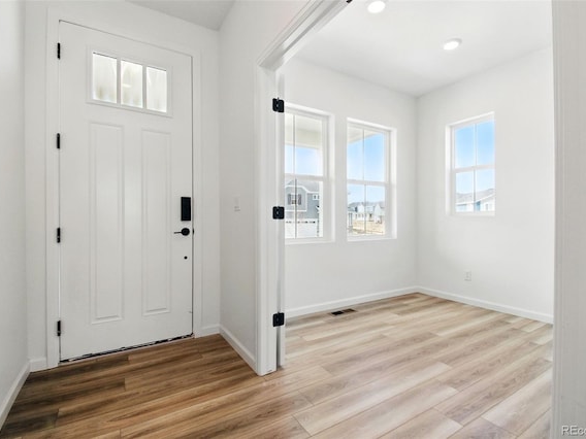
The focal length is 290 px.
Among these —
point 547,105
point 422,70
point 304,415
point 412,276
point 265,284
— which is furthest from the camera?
point 412,276

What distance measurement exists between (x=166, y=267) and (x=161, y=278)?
0.11 metres

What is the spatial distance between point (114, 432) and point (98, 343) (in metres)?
1.05

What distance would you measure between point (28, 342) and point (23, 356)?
0.47 feet

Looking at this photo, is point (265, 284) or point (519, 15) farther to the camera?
point (519, 15)

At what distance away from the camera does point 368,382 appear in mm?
1923

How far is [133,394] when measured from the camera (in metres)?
1.82

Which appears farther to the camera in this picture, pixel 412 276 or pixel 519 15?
pixel 412 276

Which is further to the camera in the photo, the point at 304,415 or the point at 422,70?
the point at 422,70

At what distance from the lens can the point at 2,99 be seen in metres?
1.68

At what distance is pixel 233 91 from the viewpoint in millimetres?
2504

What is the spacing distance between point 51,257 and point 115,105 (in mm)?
1275

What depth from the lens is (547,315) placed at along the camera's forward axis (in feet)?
9.86

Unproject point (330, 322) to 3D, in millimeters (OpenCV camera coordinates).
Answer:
(406, 1101, 3094)

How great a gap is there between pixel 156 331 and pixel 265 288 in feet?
3.99

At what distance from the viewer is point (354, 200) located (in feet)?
12.8

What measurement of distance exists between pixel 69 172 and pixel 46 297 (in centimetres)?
94

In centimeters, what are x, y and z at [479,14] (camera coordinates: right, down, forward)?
(166, -183, 255)

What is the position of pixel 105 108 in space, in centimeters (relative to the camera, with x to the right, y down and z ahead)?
(-151, -89, 236)

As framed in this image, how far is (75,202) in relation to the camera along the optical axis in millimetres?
2260

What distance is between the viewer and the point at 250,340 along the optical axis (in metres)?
2.20

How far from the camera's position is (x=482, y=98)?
358 centimetres

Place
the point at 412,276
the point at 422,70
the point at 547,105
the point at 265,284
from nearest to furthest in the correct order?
the point at 265,284 < the point at 547,105 < the point at 422,70 < the point at 412,276
